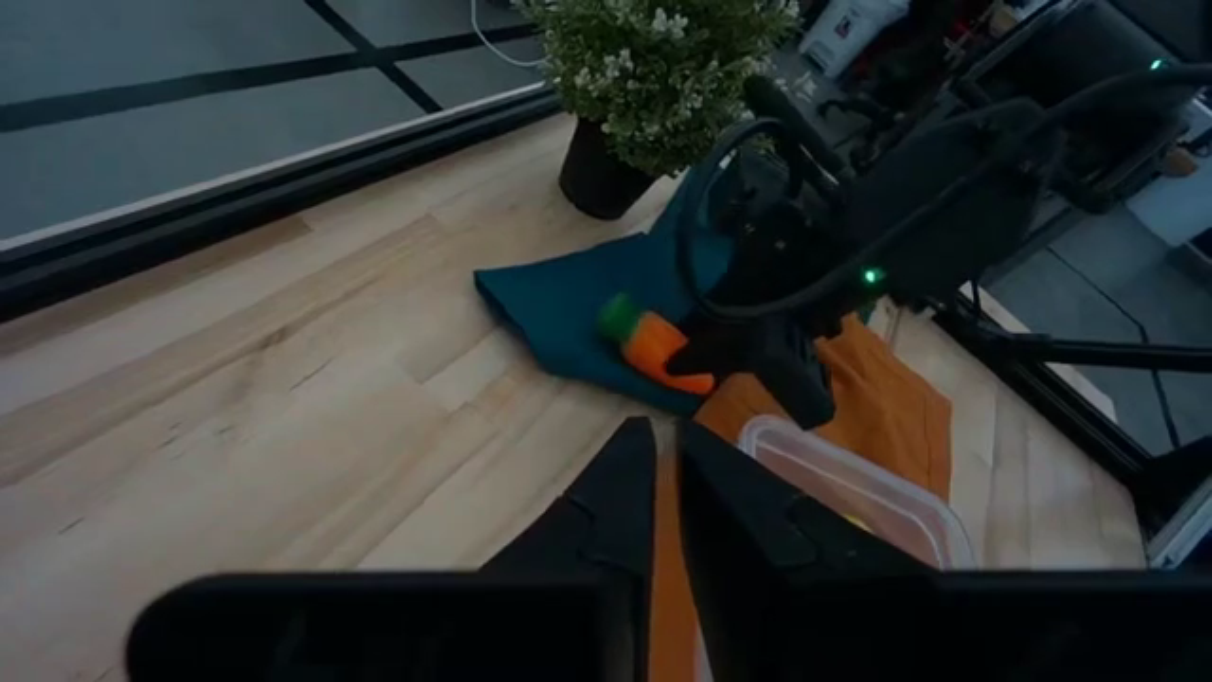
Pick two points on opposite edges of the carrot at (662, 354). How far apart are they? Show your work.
Actual size ≈ 8.6 cm
Edges: (609, 301), (700, 392)
Apparent size = √((700 - 609)² + (392 - 301)²) = 129 px
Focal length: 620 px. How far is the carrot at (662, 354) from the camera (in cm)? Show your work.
Distance from the camera = focal length · actual size / apparent size = 620 · 8.6 / 129 = 41.3 cm
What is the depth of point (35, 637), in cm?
21.1
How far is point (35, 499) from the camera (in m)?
0.23
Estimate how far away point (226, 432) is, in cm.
27.7
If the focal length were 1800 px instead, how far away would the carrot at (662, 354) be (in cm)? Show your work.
Distance from the camera = focal length · actual size / apparent size = 1800 · 8.6 / 129 = 120.0 cm
